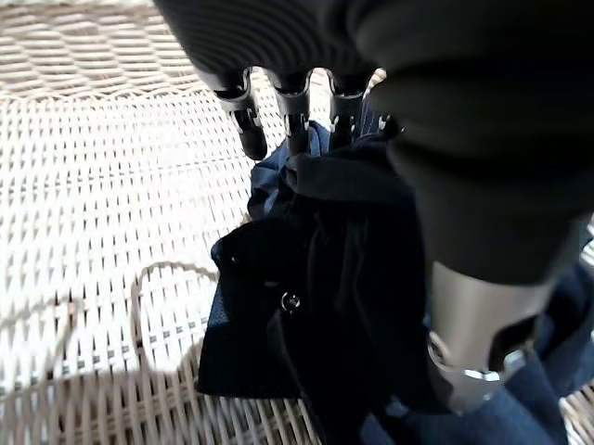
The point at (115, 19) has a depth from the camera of 9 inches.
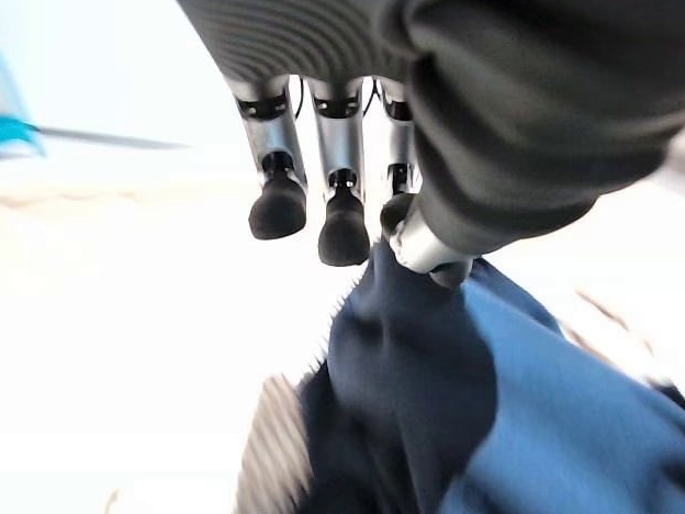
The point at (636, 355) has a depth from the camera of 7 inches.
